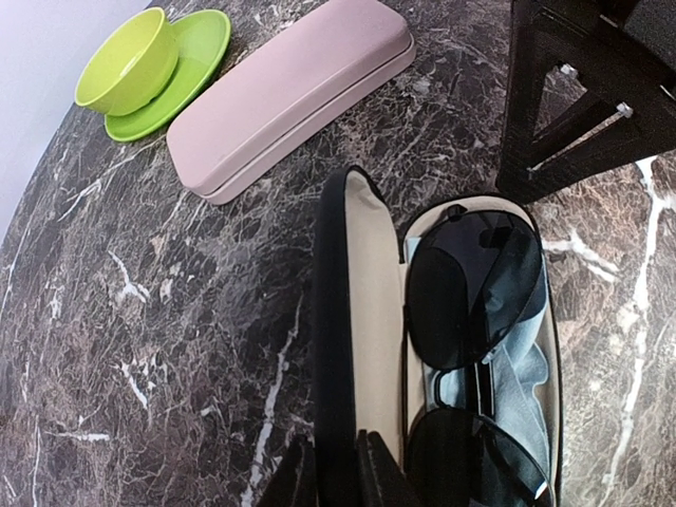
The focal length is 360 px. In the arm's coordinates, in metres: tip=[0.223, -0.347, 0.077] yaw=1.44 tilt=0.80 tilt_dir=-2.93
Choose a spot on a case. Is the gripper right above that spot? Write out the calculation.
Case: pixel (351, 44)
Spot straight below the gripper: (337, 446)
Gap right in the picture: about 0.002 m
Gap up in the picture: about 0.190 m
Picture right, in the arm's axes = (cos(yaw), sin(yaw)) = (cos(1.44), sin(1.44)) = (0.130, 0.991)
Picture up, in the arm's axes = (-sin(yaw), cos(yaw)) = (-0.991, 0.130)
Move = gap right * picture right + gap up * picture up = 0.002 * (0.130, 0.991) + 0.190 * (-0.991, 0.130) = (-0.188, 0.027) m
Goal = tip + move = (0.223, -0.347) + (-0.188, 0.027) = (0.035, -0.320) m
Length of the move = sqrt((-0.188)^2 + 0.027^2) = 0.190 m
Lined up (within 0.02 m)? 0.190 >= 0.02, so no
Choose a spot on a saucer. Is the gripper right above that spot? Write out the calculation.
Saucer: pixel (201, 32)
Spot straight below the gripper: (337, 446)
Gap right in the picture: about -0.143 m
Gap up in the picture: about 0.310 m
Picture right, in the arm's axes = (cos(yaw), sin(yaw)) = (cos(1.44), sin(1.44)) = (0.130, 0.991)
Picture up, in the arm's axes = (-sin(yaw), cos(yaw)) = (-0.991, 0.130)
Move = gap right * picture right + gap up * picture up = -0.143 * (0.130, 0.991) + 0.310 * (-0.991, 0.130) = (-0.326, -0.101) m
Goal = tip + move = (0.223, -0.347) + (-0.326, -0.101) = (-0.103, -0.448) m
Length of the move = sqrt((-0.326)^2 + (-0.101)^2) = 0.341 m
Lined up (within 0.02 m)? 0.341 >= 0.02, so no
